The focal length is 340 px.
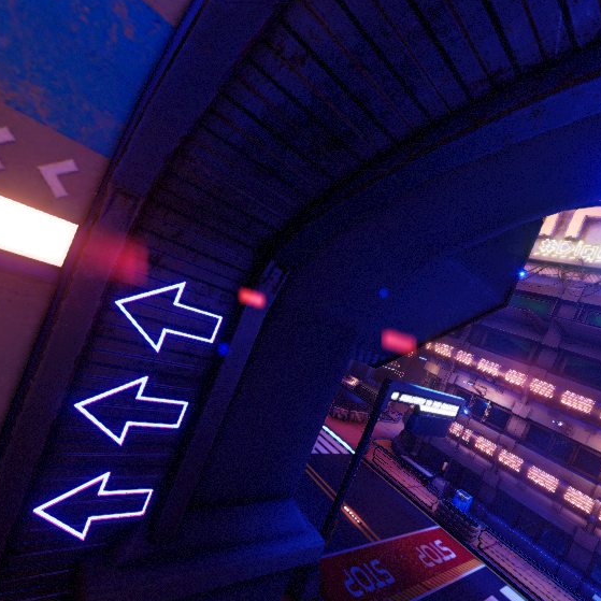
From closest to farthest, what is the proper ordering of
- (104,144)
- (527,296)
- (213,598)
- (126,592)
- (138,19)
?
(138,19) < (104,144) < (126,592) < (213,598) < (527,296)

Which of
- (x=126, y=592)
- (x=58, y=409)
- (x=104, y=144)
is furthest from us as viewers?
(x=126, y=592)

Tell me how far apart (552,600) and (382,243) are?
19402 mm

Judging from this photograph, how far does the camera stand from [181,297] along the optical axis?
15.8 ft

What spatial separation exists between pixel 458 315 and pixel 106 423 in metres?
9.24

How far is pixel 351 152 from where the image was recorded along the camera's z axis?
3840 millimetres

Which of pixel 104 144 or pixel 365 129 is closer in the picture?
pixel 365 129

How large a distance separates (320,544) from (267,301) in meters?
5.44

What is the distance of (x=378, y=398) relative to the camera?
33.8 ft

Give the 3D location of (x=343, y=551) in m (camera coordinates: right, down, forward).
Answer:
(1.74, 10.05, 13.24)

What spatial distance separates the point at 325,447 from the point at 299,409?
18.0 metres

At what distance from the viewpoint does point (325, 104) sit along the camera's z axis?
3351mm

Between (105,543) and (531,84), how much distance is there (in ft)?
24.4

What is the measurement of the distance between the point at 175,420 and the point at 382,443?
2597 centimetres

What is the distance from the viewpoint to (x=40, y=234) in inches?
178

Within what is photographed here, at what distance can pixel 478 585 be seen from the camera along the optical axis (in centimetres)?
1424

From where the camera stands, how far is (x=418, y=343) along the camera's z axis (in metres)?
11.4

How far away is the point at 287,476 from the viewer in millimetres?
6915

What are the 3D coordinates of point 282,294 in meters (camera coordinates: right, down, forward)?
(-0.29, -0.10, 5.72)

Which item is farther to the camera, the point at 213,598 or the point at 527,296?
the point at 527,296

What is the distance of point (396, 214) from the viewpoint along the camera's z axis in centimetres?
518

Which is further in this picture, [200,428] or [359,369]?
[359,369]

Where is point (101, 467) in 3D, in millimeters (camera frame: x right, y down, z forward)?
(-2717, 2294, 4735)
